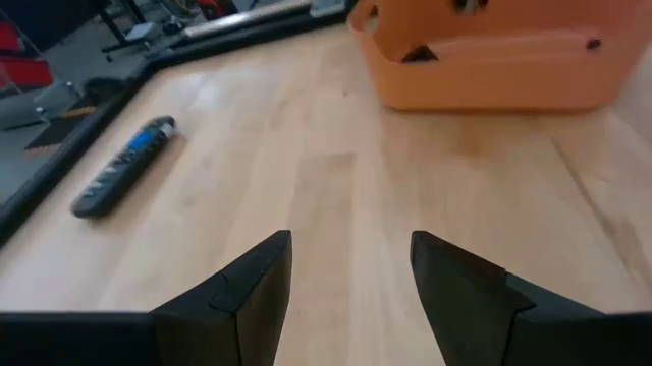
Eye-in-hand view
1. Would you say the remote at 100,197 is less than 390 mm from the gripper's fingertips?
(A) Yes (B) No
A
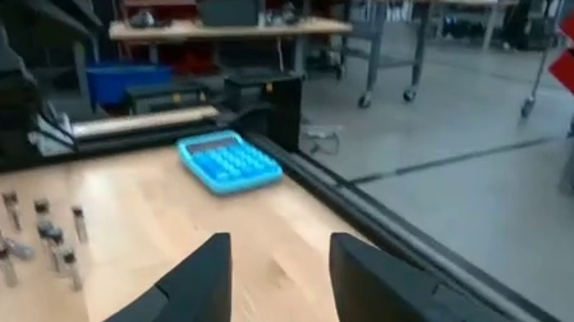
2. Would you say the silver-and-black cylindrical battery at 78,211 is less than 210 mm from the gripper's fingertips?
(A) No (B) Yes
A
